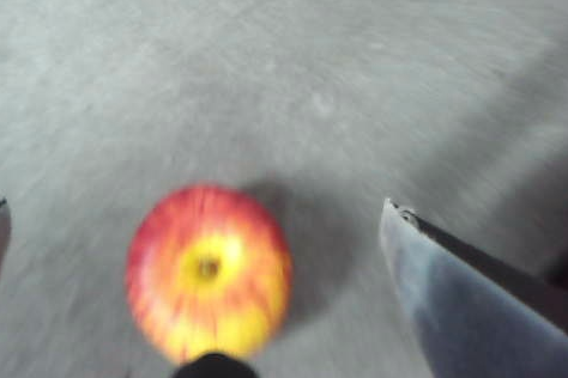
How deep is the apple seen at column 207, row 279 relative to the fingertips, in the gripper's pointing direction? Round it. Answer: 5 centimeters along the approach axis.
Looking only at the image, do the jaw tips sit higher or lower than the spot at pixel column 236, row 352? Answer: In the image, the jaw tips appear higher than the spot at pixel column 236, row 352.
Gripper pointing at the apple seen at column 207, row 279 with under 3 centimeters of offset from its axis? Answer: nope
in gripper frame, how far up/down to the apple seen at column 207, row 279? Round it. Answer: You'd move 6 centimeters down.
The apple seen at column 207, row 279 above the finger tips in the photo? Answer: Nope.
